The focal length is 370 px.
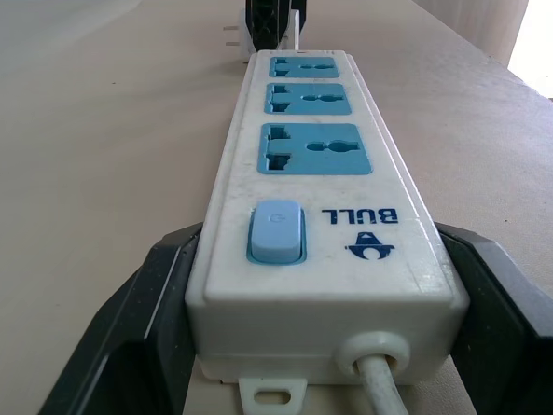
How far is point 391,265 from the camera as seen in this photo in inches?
3.06

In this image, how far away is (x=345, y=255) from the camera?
0.08 metres

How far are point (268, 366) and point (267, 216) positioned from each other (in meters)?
0.03

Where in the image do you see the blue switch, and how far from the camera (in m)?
(275, 230), 0.082 m

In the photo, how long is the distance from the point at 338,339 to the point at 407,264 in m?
0.02

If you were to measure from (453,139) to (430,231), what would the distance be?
0.427 ft

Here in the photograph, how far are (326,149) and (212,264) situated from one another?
6.0 centimetres

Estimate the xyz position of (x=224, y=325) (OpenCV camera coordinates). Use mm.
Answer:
(-11, 24, 76)

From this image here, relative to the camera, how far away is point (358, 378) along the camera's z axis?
0.08 m

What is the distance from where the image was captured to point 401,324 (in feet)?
0.24

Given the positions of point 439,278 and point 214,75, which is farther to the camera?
point 214,75

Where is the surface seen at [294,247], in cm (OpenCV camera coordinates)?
(0.4, 0.9, 7.8)

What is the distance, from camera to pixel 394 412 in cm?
7.0

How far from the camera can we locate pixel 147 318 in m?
0.06

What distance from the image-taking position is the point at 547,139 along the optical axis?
0.629ft

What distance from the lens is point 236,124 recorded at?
14.1 centimetres

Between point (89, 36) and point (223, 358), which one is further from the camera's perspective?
point (89, 36)

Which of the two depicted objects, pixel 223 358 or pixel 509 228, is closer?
pixel 223 358
